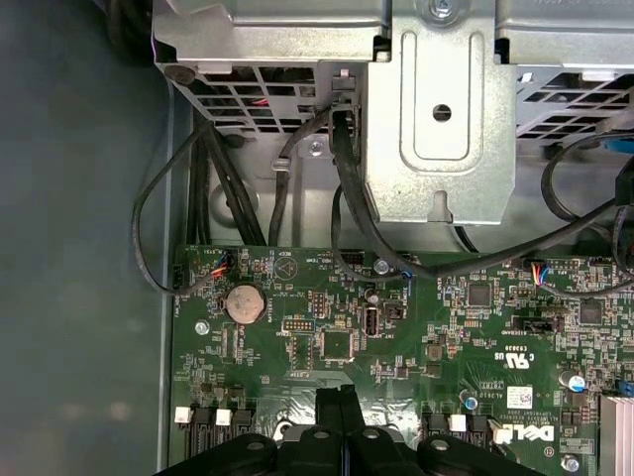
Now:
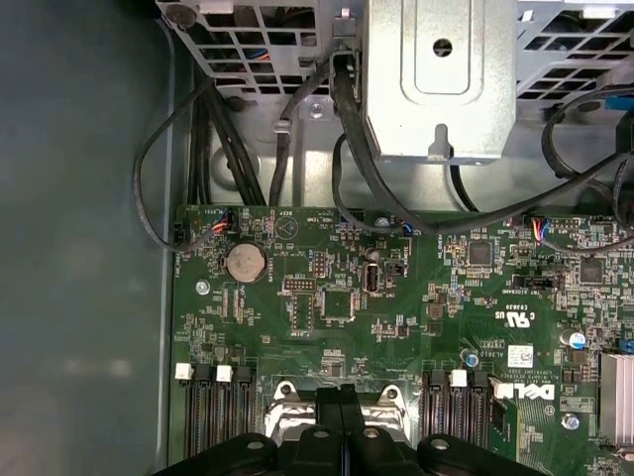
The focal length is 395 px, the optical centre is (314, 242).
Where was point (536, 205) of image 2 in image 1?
[535, 249]
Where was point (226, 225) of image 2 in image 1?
[225, 269]
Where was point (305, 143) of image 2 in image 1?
[304, 180]
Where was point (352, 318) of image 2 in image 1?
[351, 359]
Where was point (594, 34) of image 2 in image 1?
[593, 90]
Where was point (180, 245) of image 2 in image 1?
[180, 288]
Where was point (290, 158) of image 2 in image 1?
[290, 195]
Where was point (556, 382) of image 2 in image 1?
[555, 423]
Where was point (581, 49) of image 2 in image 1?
[581, 101]
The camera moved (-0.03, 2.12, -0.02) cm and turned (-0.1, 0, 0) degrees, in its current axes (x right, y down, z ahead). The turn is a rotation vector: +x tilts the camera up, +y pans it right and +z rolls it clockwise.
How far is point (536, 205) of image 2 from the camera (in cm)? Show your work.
Same point in image 1: (535, 249)
Lens distortion: small
Corrected for the turn = (535, 249) rotated by (0.1, 0, 0) degrees = (535, 248)
Parallax in y = 248 - 205 = 43 px
Pixels from centre = 248 - 242 = 6 px
Depth = (focal length × move down - pixels from centre × move ahead) / parallax = (395 × 2.12 - 6 × (-0.02)) / 43 = (837.4 - (-0.12)) / 43 = 837.52 / 43 = 19.5 cm
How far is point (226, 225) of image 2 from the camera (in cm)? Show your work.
Same point in image 1: (225, 269)
Lens distortion: small
Corrected for the turn = (225, 269) rotated by (0.1, 0, 0) degrees = (225, 268)
Parallax in y = 268 - 225 = 43 px
Pixels from centre = 268 - 242 = 26 px
Depth = (focal length × move down - pixels from centre × move ahead) / parallax = (395 × 2.12 - 26 × (-0.02)) / 43 = (837.4 - (-0.52)) / 43 = 837.92 / 43 = 19.5 cm
